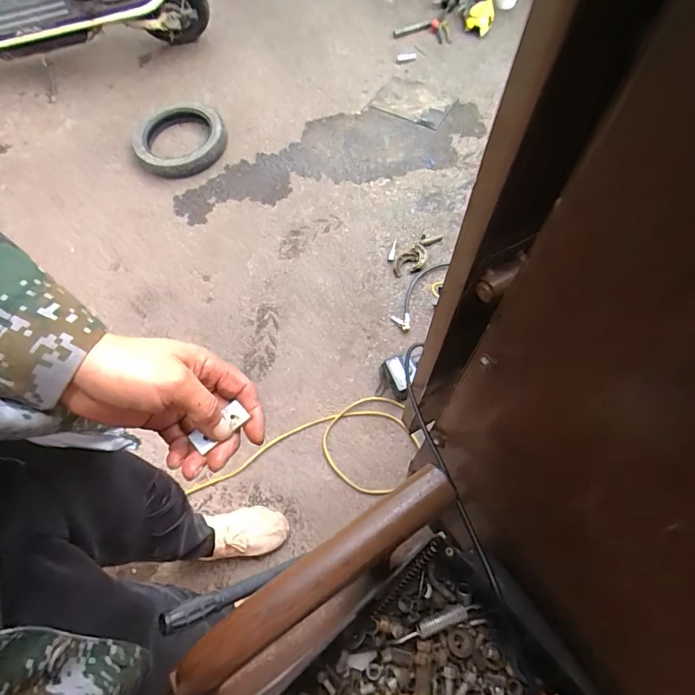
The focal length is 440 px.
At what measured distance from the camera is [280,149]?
164.4 centimetres

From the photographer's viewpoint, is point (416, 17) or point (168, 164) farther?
point (416, 17)

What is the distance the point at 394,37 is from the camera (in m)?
1.830

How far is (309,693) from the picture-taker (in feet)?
1.274

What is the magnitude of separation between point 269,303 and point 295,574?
1.128m

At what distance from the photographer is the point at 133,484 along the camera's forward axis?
653mm

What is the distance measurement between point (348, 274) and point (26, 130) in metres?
1.430

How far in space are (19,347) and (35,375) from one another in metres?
0.021

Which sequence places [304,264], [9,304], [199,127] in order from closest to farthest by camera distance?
[9,304]
[304,264]
[199,127]

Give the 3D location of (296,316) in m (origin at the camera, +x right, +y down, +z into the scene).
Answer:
(-0.161, -0.098, 1.408)

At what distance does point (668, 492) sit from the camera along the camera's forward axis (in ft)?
1.415

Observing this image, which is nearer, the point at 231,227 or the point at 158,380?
the point at 158,380

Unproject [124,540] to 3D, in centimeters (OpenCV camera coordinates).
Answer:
(-32.0, 27.7, 63.6)

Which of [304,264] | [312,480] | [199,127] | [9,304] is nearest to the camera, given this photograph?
[9,304]

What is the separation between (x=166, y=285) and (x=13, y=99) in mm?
1191

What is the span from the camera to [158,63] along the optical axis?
1770 mm

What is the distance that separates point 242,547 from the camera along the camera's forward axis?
108.6cm

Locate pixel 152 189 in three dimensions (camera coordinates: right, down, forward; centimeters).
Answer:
(-71.7, -58.1, 163.3)

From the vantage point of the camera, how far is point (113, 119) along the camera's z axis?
1700mm

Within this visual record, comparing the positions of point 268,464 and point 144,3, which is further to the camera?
point 144,3

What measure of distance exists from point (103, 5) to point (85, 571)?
1.902m

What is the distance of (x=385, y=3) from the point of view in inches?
70.45

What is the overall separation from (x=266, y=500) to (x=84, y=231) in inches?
46.73
